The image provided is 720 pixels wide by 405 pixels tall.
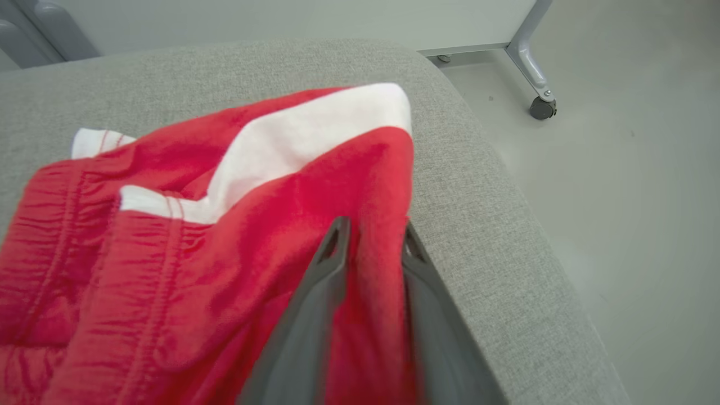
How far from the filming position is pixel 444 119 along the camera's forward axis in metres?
0.22

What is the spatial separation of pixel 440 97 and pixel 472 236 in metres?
0.13

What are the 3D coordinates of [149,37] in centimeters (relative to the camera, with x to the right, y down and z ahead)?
(-34.9, -27.5, 44.5)

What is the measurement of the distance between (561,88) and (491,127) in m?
0.32

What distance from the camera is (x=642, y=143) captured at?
2.338 ft

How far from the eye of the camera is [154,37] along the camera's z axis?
450mm

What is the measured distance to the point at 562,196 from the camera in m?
0.68

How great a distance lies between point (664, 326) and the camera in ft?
1.57

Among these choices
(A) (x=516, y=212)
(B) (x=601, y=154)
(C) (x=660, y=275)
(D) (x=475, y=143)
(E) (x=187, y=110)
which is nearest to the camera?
(E) (x=187, y=110)

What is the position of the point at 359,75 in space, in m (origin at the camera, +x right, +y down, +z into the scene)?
(0.000, -0.095, 0.208)

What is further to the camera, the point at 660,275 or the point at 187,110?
the point at 660,275

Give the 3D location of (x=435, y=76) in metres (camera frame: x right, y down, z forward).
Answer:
(0.068, -0.113, 0.247)

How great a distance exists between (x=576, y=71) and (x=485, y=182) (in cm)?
92.3

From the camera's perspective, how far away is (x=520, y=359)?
0.479 ft

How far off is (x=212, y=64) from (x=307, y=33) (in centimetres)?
42.1

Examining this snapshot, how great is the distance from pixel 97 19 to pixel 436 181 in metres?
0.57

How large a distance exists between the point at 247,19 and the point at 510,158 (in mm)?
652

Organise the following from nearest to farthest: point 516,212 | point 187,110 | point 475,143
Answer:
point 187,110
point 516,212
point 475,143

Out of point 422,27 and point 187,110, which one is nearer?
point 187,110

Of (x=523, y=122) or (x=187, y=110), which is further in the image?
(x=523, y=122)

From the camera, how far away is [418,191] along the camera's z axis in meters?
0.17

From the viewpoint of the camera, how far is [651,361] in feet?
1.45

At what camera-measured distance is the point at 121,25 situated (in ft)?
1.36
